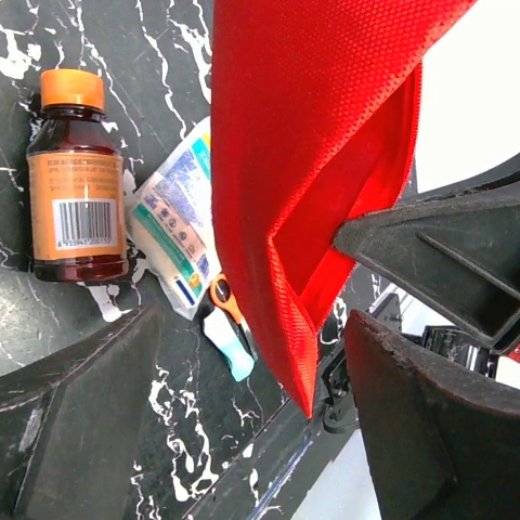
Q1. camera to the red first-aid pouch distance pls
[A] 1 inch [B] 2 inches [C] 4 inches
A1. C

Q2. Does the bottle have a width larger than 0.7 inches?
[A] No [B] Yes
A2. B

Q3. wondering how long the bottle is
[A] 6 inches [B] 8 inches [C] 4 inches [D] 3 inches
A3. C

